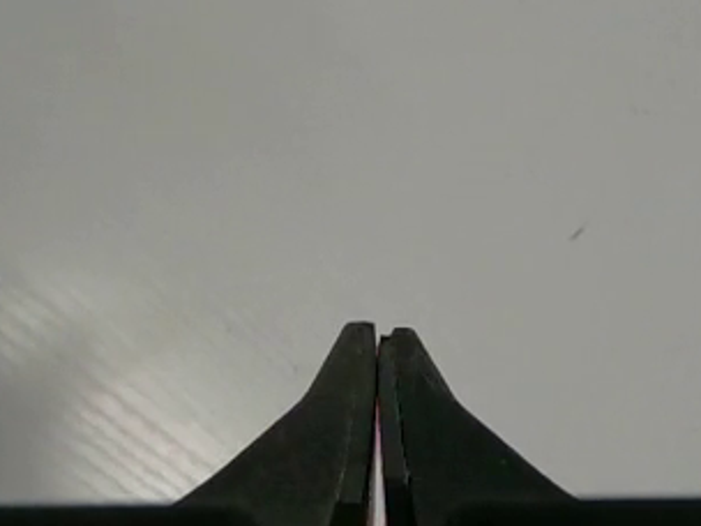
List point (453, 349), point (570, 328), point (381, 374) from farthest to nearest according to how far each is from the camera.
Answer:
point (570, 328) > point (453, 349) > point (381, 374)

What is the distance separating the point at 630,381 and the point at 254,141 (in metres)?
0.21

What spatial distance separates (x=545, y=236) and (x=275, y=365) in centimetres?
14.2

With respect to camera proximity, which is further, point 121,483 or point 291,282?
point 291,282

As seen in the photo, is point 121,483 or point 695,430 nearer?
point 121,483

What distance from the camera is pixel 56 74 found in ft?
1.10

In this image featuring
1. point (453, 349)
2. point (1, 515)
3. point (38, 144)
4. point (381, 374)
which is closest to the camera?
point (1, 515)

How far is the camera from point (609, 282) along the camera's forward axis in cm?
42.9

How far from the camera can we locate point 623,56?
446 mm

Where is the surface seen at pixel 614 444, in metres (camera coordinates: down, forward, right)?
(0.084, 0.421, 0.123)

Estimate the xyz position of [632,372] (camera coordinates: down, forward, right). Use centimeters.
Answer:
(5.2, 43.0, 13.5)

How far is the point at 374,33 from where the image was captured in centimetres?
39.0

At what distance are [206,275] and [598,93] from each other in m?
0.21

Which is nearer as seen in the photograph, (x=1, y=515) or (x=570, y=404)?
(x=1, y=515)

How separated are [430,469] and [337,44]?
31.7cm

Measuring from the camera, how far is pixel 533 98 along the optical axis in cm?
42.1

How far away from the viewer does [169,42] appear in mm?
353

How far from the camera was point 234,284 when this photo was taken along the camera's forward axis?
35.5 cm

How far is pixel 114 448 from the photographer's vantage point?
33.2 centimetres

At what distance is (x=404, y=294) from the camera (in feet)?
1.26

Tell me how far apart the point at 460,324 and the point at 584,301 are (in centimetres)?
6.9

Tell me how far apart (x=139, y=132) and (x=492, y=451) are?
0.28 metres

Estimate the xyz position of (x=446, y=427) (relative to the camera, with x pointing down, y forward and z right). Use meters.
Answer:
(0.018, 0.098, 0.010)
